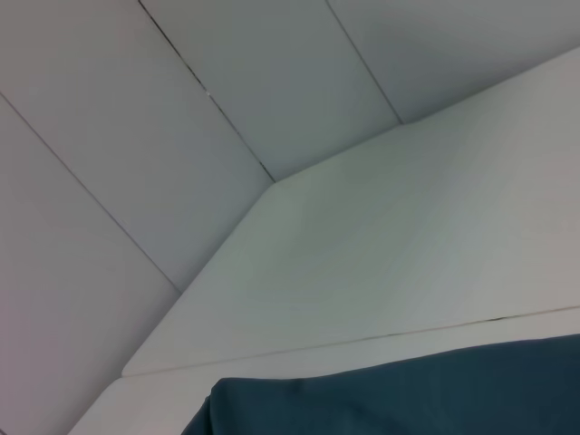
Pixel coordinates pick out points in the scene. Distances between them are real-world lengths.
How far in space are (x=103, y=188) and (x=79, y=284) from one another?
0.19 metres

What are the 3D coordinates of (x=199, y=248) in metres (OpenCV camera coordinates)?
(-0.204, 0.061, 1.174)

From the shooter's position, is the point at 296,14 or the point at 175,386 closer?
the point at 175,386

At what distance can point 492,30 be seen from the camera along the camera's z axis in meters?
0.87

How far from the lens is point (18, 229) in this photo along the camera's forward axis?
36.52 inches

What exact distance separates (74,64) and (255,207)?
1.548 ft

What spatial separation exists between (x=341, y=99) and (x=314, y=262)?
41.2 cm

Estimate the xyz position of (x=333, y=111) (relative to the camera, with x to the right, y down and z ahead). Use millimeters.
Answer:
(79, -219, 1113)

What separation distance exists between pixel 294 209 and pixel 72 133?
43.5 cm

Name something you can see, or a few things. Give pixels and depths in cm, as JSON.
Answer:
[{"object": "pale panelled wall", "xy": [137, 136], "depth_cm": 110.8}]

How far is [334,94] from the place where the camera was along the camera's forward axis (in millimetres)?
1085

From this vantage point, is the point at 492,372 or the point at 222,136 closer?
the point at 492,372

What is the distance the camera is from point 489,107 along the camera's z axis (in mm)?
871

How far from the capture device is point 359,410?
0.49 meters

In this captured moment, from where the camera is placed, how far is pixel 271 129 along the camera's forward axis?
1.22 metres

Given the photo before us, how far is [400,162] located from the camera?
3.010 feet

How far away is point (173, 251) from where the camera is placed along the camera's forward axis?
112.9cm

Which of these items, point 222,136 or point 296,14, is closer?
point 296,14
